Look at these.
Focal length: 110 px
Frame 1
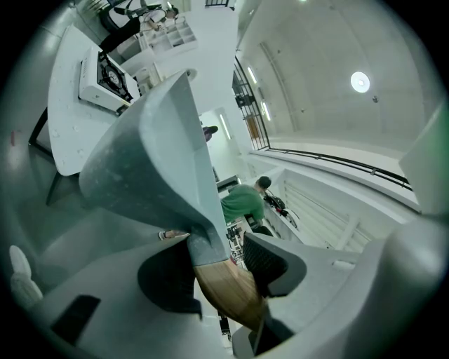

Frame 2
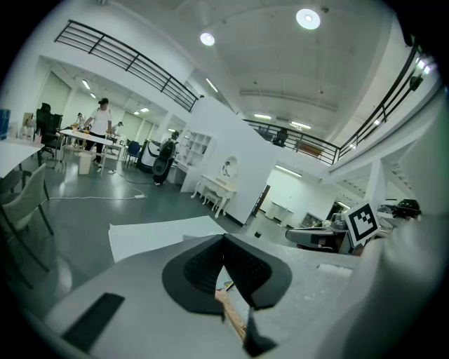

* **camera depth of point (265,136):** 3.99 m
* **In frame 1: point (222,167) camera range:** 5.14 m
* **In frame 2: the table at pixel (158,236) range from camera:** 0.46 m
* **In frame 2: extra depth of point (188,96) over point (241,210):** 0.75 m
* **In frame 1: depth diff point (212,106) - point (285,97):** -1.24 m
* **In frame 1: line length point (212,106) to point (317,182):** 2.76 m
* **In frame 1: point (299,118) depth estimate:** 3.54 m
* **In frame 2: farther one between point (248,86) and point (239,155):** Point (248,86)
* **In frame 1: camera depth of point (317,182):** 1.37 m
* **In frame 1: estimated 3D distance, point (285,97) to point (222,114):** 2.96 m
